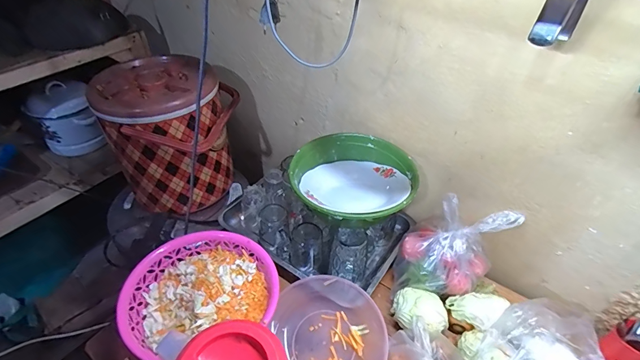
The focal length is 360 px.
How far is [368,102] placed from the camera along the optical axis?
0.762m

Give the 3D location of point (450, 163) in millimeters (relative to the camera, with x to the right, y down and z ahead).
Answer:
(259, -32, 711)

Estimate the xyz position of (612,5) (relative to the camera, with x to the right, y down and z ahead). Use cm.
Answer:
(36.2, -21.6, 44.3)

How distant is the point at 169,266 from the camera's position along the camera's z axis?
2.298ft

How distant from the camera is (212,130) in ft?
2.681

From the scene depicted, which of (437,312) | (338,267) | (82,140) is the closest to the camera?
(437,312)

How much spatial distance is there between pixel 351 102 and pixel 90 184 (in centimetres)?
83.1

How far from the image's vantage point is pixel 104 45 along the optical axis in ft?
3.215

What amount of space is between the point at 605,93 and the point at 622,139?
0.248 feet

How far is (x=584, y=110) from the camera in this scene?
0.521 m

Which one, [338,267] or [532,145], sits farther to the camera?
[338,267]

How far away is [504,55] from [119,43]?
38.92 inches

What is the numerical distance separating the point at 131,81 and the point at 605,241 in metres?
1.005

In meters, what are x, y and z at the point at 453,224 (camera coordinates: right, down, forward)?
(0.254, 0.085, 0.683)

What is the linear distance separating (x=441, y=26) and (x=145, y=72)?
67.8cm

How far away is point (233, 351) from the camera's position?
41.0cm

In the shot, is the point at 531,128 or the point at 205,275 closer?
the point at 531,128

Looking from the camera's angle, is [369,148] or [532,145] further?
[369,148]

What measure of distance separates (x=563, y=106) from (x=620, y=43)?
102 millimetres

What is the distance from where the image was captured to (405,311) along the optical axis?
64.4cm

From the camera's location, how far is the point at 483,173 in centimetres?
66.9

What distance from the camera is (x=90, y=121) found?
1.064m

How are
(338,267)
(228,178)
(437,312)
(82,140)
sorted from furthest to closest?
1. (82,140)
2. (228,178)
3. (338,267)
4. (437,312)
